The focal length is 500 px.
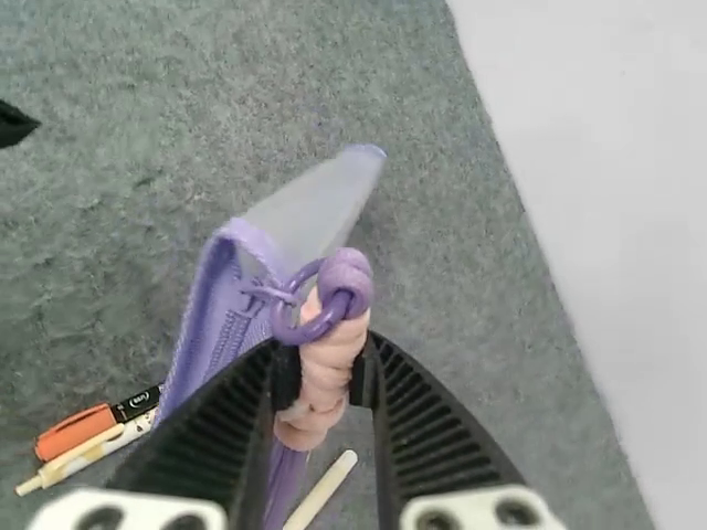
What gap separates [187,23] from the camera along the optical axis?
358mm

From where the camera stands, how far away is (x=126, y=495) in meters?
0.074

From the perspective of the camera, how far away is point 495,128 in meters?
0.491

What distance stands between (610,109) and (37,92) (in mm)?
409

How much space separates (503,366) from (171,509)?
15.92 inches

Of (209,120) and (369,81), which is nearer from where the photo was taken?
(209,120)

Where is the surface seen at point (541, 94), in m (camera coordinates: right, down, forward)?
(0.157, -0.152, 0.442)

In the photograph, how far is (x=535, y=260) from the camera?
1.597 feet

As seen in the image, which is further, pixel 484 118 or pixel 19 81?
pixel 484 118

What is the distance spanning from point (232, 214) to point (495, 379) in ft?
0.863

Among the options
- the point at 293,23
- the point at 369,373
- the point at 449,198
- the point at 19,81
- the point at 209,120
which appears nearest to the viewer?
the point at 369,373

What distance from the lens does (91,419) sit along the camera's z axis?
0.285m

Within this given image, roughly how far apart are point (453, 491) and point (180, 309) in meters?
0.277

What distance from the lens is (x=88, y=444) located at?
28.0 centimetres

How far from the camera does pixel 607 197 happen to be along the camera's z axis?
0.427 metres

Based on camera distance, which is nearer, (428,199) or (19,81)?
(19,81)

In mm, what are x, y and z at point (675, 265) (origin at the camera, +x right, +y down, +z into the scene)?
(249, 0, 401)

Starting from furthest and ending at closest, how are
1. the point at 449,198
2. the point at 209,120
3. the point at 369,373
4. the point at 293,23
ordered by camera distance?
1. the point at 449,198
2. the point at 293,23
3. the point at 209,120
4. the point at 369,373

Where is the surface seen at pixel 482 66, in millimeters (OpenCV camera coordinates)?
(113, -191, 480)

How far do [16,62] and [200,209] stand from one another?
138 mm

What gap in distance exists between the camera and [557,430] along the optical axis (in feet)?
1.514

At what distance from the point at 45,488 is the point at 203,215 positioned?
7.22 inches

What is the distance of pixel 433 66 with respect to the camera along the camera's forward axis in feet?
1.530
